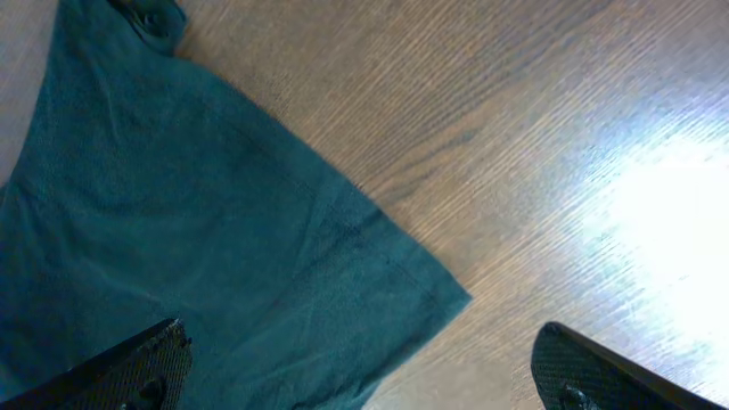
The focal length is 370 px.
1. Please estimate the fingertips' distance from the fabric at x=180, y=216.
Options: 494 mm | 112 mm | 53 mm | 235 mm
235 mm
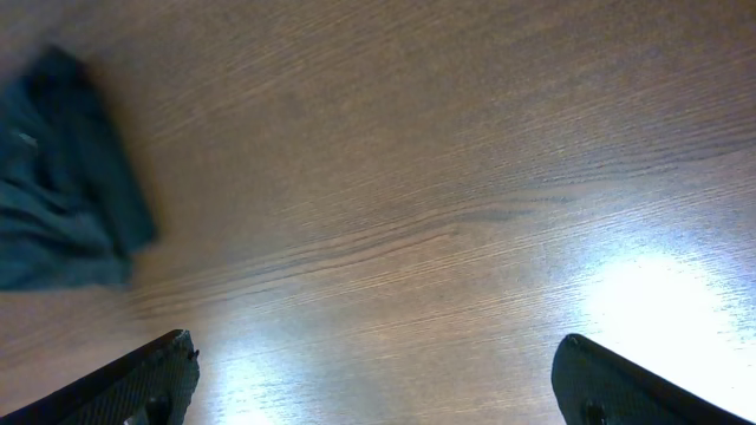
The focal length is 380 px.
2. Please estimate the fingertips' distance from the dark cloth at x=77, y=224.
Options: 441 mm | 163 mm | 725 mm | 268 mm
441 mm
